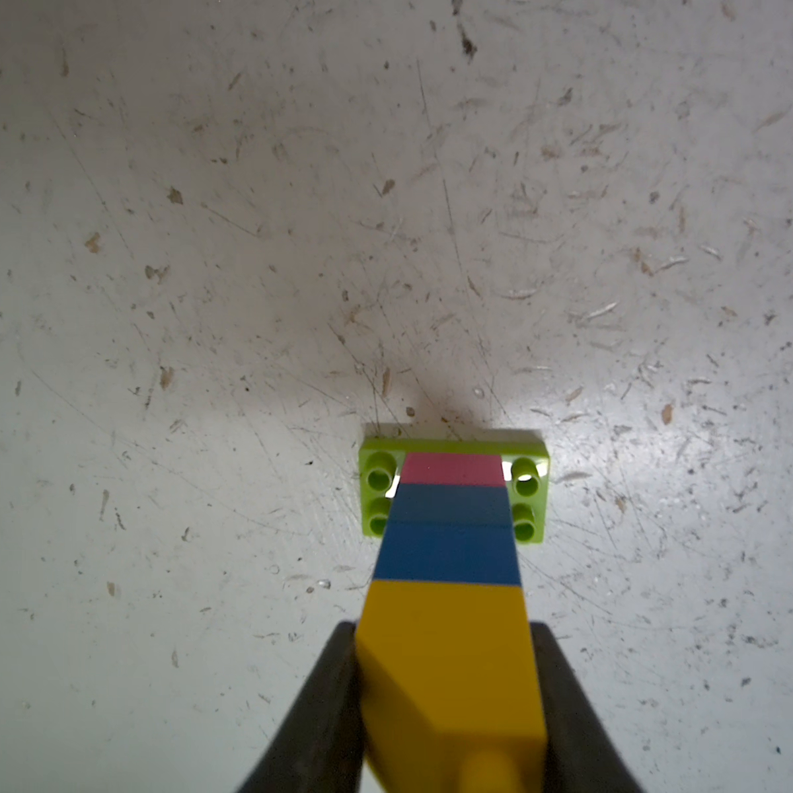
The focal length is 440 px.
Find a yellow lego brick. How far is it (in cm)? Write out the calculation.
Location: (451, 695)
Endpoints: (362, 686), (538, 686)
Apparent size = 538 − 362 = 176 px
True size ≈ 2.9 cm
Depth = focal length × true size ÷ apparent size = 440 × 2.9 ÷ 176 = 7.2 cm
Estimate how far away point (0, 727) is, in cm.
20.8
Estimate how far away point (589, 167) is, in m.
0.125
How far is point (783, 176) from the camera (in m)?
0.123
